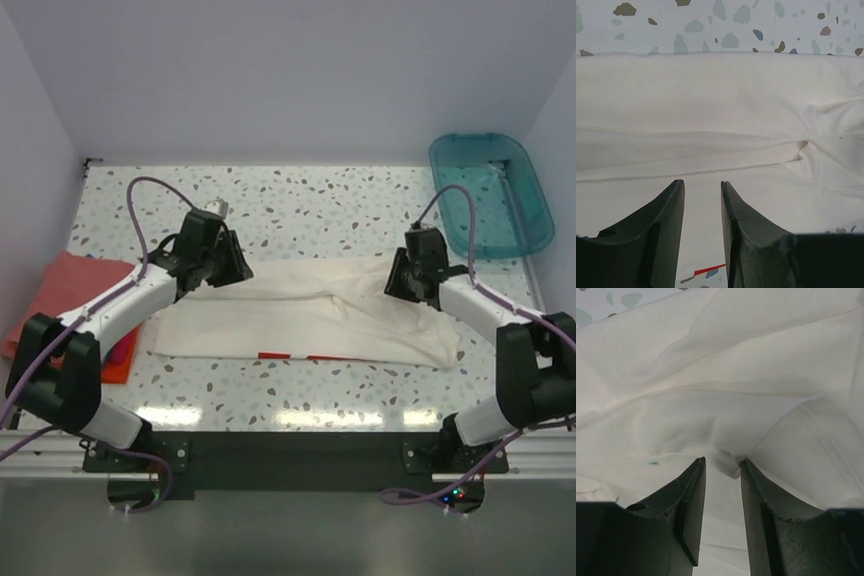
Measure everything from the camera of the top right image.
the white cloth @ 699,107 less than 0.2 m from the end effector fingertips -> Yep.
